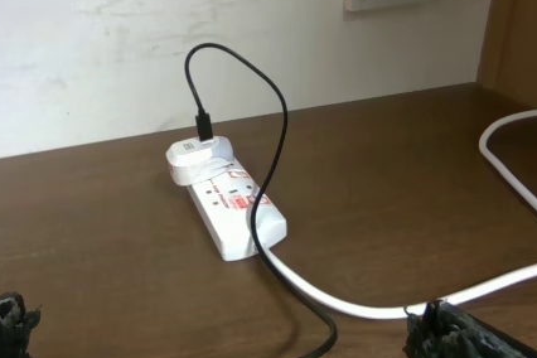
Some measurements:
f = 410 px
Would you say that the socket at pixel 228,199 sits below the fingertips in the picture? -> no
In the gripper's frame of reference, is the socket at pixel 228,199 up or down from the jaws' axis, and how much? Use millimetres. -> 126 mm down
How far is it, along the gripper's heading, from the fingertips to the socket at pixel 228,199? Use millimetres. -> ~284 mm
